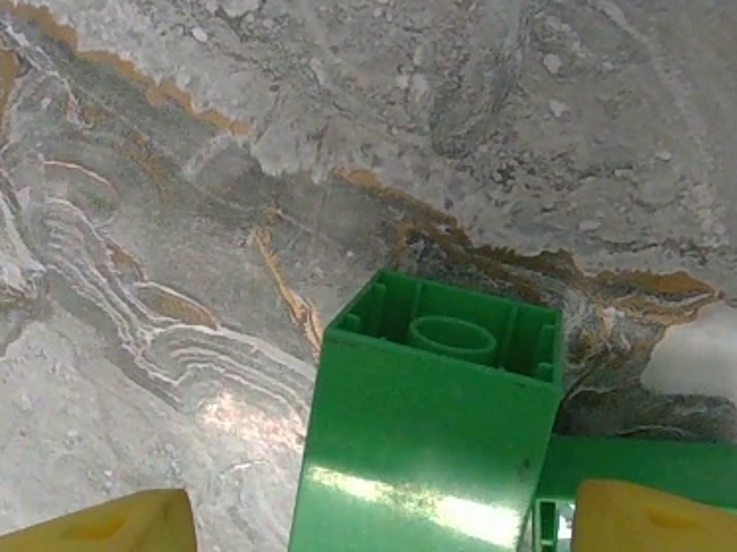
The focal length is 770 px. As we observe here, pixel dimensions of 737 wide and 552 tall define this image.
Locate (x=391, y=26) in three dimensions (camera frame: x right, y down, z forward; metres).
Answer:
(0.004, -0.040, 0.121)

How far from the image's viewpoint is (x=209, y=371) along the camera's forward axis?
5.72 inches

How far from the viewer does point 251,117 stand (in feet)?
0.428

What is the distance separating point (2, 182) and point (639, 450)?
0.123 metres

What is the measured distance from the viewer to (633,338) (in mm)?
124

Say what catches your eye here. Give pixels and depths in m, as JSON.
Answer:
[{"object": "green brick", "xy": [424, 460], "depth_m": 0.104}]

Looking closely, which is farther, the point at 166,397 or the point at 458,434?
the point at 166,397

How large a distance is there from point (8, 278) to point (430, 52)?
93 mm

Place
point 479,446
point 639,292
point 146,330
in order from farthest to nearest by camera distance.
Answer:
point 146,330, point 639,292, point 479,446

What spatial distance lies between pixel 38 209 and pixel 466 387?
9.2cm

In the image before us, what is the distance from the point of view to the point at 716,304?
120 millimetres

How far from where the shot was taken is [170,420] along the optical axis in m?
0.150

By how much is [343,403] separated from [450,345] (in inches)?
0.64

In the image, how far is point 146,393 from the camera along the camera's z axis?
15.0 centimetres

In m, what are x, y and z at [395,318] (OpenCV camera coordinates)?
(0.004, 0.006, 0.120)

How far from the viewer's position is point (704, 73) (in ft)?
0.365

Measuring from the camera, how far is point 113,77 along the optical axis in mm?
135

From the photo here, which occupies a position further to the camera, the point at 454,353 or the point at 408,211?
the point at 408,211
